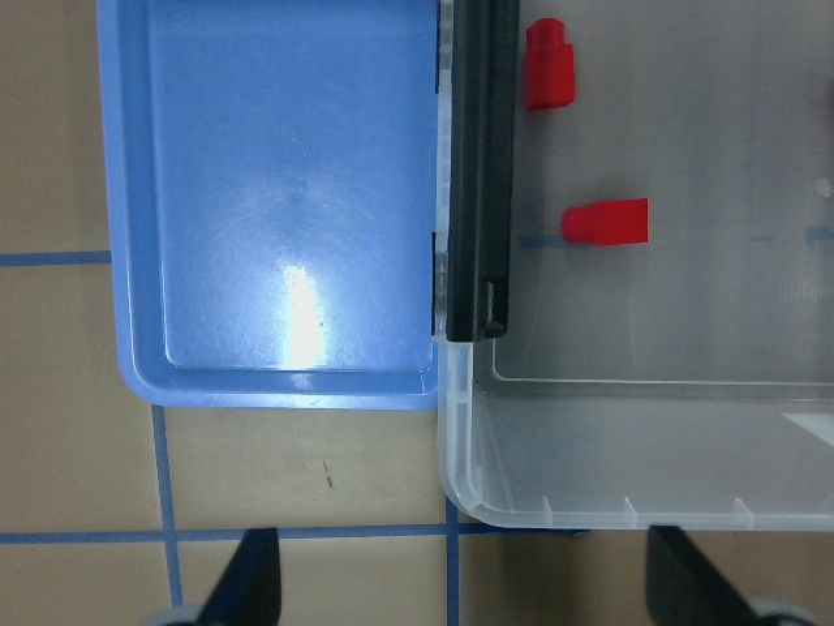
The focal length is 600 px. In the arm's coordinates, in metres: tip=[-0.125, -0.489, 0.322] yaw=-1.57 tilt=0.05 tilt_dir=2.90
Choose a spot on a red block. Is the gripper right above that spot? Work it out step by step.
Red block: pixel (615, 222)
Where the gripper would land: (447, 378)
Gap right in the picture ≈ 0.123 m
Gap up in the picture ≈ 0.079 m
Picture right, in the arm's axes = (cos(yaw), sin(yaw)) = (cos(-1.57), sin(-1.57)) = (0.001, -1.000)
Picture up, in the arm's axes = (-sin(yaw), cos(yaw)) = (1.000, 0.001)
Move = gap right · picture right + gap up · picture up = 0.123 · (0.001, -1.000) + 0.079 · (1.000, 0.001) = (0.079, -0.123) m
Goal = tip + move = (-0.125, -0.489) + (0.079, -0.123) = (-0.046, -0.612) m
Length of the move = √(0.079² + (-0.123)²) = 0.146 m
Lined up (within 0.02 m)? 0.146 ≥ 0.02, so no
